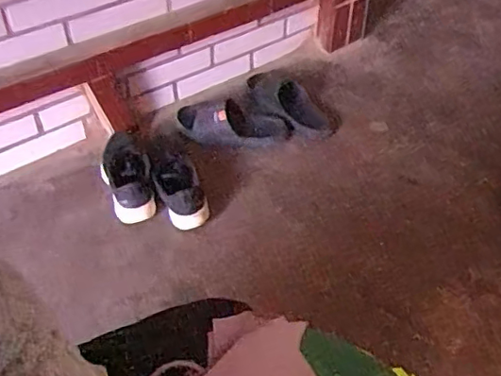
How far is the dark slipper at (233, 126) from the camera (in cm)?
140.0
